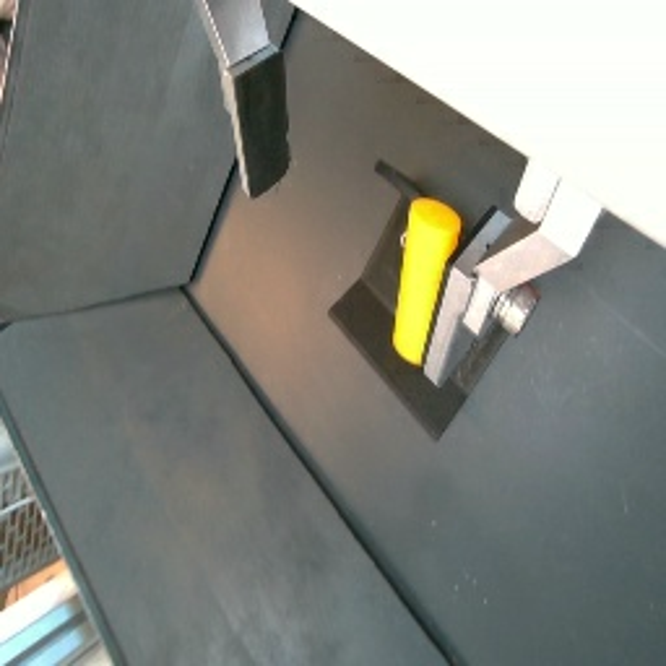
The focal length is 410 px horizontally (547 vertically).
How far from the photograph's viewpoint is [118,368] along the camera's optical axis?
17.48 inches

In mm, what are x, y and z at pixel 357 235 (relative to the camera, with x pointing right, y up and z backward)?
(29, 67, -371)

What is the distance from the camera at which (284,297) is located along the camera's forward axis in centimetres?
41.6

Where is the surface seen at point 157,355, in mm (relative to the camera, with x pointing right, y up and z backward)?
(-187, -19, -450)

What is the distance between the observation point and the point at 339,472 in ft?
1.31

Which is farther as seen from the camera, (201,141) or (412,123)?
(201,141)

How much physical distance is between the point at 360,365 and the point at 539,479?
6.37 inches

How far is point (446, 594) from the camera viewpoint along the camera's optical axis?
353 millimetres

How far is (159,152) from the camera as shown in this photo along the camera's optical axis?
0.41m

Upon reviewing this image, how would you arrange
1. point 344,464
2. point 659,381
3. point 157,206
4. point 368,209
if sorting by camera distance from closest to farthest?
point 659,381
point 368,209
point 344,464
point 157,206

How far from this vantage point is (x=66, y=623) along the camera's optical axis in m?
0.39

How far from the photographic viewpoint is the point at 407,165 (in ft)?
1.13

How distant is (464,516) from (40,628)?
395 millimetres

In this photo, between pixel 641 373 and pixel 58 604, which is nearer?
pixel 641 373

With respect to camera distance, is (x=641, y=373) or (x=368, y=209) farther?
(x=368, y=209)

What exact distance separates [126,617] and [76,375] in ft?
0.66

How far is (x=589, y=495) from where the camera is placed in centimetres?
29.5

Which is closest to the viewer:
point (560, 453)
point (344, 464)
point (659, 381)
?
point (659, 381)

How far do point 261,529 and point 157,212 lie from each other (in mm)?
273

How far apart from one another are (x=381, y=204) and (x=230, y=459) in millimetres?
237

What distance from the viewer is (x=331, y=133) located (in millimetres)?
377

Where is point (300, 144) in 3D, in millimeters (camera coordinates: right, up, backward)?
(-24, 138, -394)
